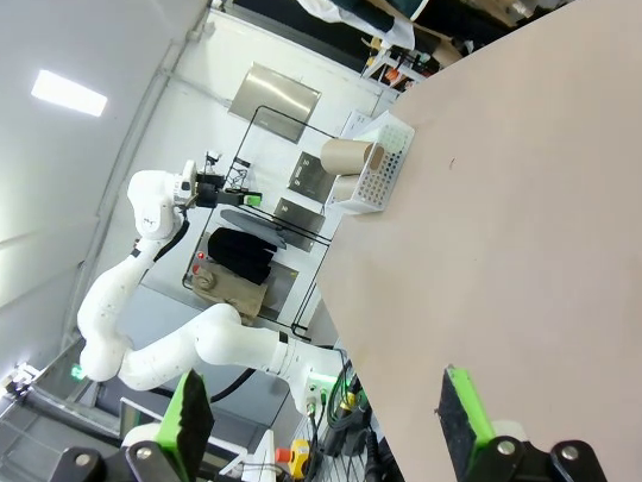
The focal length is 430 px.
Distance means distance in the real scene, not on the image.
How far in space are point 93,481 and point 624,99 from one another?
0.437 metres

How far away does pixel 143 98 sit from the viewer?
362.9 cm

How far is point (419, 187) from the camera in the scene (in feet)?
2.408

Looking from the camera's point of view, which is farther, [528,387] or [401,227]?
[401,227]

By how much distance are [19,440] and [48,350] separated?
1.305 meters

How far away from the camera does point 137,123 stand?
146.24 inches

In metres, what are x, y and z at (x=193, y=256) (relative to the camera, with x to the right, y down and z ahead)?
(-1.290, 0.154, 4.243)

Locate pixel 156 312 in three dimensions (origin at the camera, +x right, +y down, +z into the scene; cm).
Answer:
(-153.7, 66.3, 380.9)

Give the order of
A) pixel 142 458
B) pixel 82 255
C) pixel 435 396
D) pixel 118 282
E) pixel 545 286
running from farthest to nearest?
pixel 82 255 > pixel 118 282 > pixel 435 396 > pixel 545 286 > pixel 142 458

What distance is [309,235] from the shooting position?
4.251 meters

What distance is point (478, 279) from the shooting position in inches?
17.58

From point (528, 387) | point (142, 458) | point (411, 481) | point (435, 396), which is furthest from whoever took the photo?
point (435, 396)

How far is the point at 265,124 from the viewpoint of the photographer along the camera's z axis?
4.100 m

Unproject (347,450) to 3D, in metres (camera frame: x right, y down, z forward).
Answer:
(0.058, 0.444, 0.846)

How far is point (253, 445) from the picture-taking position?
4.510 meters

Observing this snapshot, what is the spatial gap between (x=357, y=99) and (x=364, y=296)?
374.4 cm

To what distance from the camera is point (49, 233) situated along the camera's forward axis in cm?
283.3

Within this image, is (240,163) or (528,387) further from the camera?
(240,163)

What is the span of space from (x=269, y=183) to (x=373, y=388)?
372.9 cm

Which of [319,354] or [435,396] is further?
[319,354]

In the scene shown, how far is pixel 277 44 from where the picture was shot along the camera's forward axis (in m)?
4.032

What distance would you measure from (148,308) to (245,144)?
5.987 ft

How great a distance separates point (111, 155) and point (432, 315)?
364.7 centimetres
